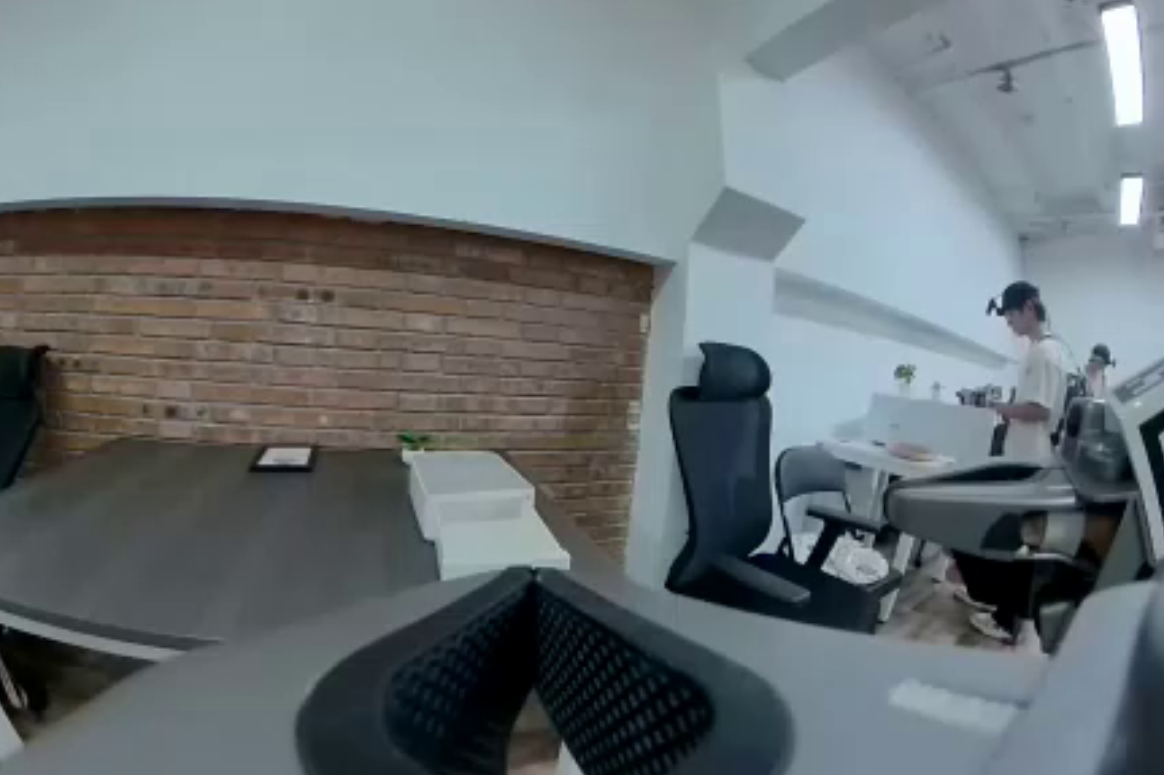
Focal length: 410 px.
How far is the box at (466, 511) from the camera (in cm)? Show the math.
Real size ≈ 21.0 cm
Edge pixels: (417, 517), (535, 503)
Size in the image = √((535 - 417)² + (517 - 503)²) = 119 px
Depth = focal length × real size / size in the image = 410 × 21.0 / 119 = 72.4 cm
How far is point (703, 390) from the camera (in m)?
1.10
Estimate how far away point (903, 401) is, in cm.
150.8
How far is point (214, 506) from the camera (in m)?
0.66
